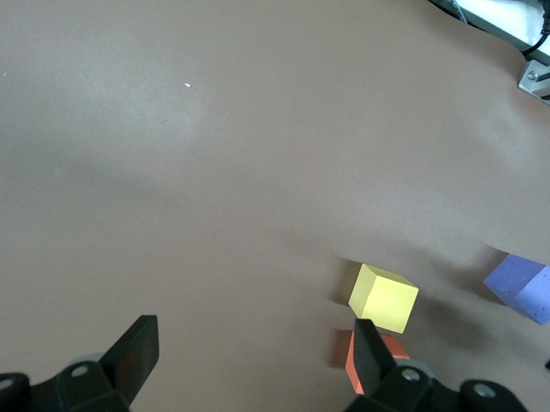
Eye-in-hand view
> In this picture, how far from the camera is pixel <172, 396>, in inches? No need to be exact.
~19 in.
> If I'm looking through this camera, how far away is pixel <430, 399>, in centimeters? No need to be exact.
~10 cm.
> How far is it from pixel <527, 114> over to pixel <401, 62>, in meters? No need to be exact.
~0.20 m.
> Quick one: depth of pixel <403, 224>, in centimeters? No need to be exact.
~47 cm.
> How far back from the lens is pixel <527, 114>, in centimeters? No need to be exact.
~47 cm.
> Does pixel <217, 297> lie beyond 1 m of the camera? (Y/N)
N.
